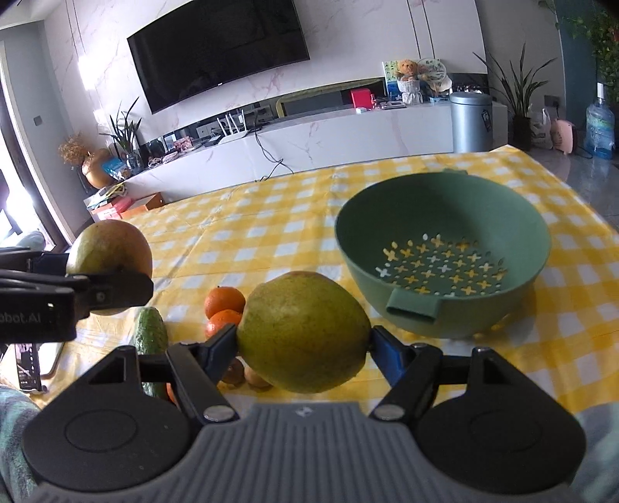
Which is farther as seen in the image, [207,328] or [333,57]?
[333,57]

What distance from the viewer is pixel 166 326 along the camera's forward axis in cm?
32.1

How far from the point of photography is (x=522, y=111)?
4.327 ft

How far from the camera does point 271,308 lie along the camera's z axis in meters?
0.114

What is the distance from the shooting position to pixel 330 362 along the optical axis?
0.356ft

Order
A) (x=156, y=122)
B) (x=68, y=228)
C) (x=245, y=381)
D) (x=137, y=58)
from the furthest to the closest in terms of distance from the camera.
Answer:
1. (x=68, y=228)
2. (x=156, y=122)
3. (x=137, y=58)
4. (x=245, y=381)

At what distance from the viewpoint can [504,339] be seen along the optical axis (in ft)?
0.647

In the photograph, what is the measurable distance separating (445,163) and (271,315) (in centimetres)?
52.7

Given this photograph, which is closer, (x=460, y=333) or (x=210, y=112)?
(x=460, y=333)

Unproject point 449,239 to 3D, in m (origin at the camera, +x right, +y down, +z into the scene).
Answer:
(0.171, -0.025, 0.312)

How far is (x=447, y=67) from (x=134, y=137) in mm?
2405

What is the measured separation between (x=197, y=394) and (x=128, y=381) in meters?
0.019

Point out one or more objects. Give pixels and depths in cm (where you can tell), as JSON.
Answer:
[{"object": "phone", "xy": [28, 364]}, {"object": "cucumber", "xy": [151, 336], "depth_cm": 26.4}, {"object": "green colander bowl", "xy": [483, 313], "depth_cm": 16.5}]

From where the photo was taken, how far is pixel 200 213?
1.891ft

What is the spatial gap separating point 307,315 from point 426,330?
4.94 inches

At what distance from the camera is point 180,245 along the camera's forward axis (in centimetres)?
48.2

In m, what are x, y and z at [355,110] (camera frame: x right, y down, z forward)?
(0.310, -0.917, 1.589)

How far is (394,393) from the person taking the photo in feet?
0.209
